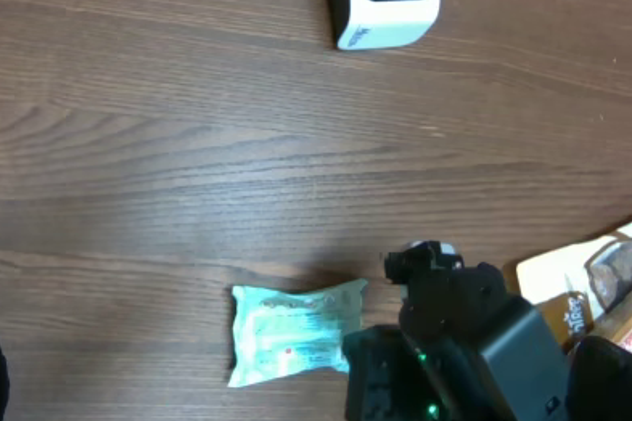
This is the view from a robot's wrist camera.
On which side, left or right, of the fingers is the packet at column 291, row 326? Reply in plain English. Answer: That's right.
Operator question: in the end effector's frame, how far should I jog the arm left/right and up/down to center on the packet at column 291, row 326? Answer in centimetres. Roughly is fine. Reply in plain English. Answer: Shift 1 centimetre right and 25 centimetres down.
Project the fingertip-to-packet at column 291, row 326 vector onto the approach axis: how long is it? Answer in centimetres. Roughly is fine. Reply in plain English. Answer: Looks like 29 centimetres.
